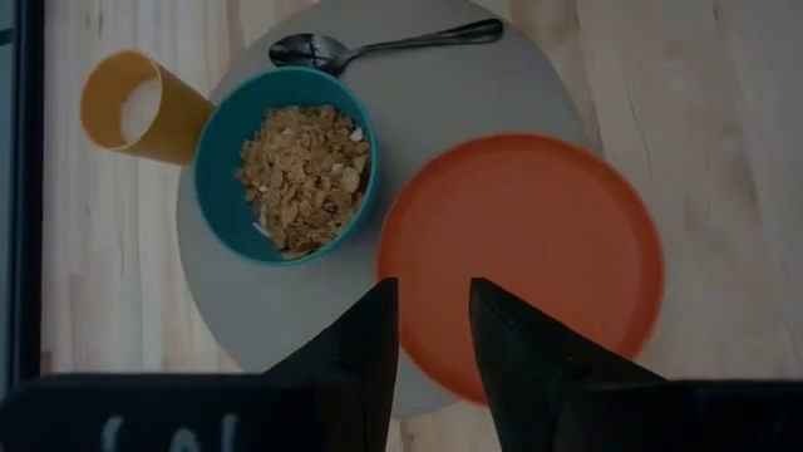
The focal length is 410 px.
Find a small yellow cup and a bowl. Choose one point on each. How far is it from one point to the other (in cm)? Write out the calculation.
Small yellow cup: at (166, 143), depth ≈ 31.7 cm
Bowl: at (285, 87), depth ≈ 32.3 cm
Offset in the image plane ≈ 10.3 cm
Depth offset = 32.3 - 31.7 = 0.6 cm
Distance = √(offset in the image plane² + depth offset²) = √(10.3² + 0.6²) = 10.3 cm
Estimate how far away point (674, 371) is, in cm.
28.8
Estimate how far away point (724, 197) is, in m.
0.292
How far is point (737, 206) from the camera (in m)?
0.290
